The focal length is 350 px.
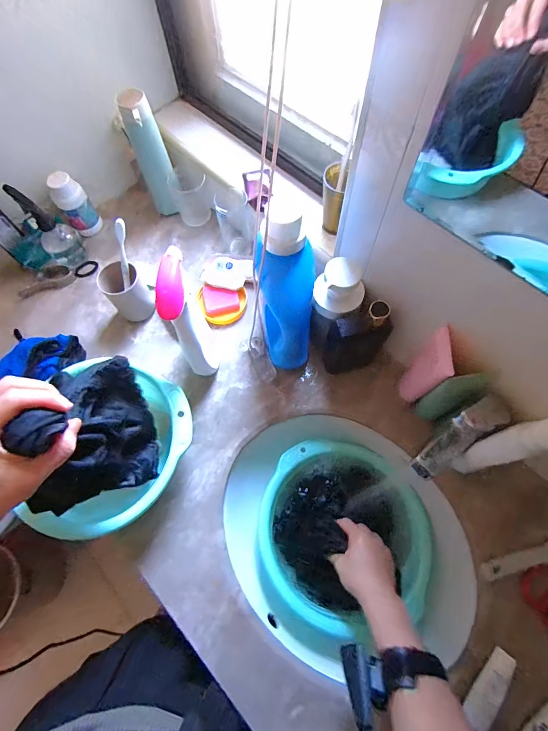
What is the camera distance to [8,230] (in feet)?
2.213

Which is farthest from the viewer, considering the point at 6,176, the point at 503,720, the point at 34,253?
the point at 34,253

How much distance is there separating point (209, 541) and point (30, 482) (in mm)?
311

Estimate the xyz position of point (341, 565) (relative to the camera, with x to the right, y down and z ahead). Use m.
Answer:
(0.099, 0.292, 0.510)

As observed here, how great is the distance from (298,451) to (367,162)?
46.7 centimetres

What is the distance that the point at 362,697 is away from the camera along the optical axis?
0.381 m

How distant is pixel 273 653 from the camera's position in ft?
1.597

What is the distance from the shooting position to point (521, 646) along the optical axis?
482mm

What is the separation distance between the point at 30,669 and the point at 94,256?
121.8 cm

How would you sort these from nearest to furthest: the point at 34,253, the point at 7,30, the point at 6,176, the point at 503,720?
the point at 503,720 → the point at 7,30 → the point at 6,176 → the point at 34,253

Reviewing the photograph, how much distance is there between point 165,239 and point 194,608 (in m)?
0.698

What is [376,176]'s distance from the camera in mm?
407

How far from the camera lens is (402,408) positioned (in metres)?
0.596

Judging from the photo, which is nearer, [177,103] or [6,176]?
[6,176]

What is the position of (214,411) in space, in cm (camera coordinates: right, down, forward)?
(-10.4, 8.2, 61.5)

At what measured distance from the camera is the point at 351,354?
0.623 meters

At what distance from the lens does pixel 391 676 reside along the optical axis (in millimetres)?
376

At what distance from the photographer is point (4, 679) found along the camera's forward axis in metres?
1.009

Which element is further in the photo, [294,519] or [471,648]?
[294,519]

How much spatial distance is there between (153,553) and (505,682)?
0.507 meters

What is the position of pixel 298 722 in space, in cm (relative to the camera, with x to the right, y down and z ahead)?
(3.3, 47.0, 46.0)

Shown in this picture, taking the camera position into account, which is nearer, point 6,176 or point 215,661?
point 215,661

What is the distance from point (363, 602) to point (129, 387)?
17.15 inches
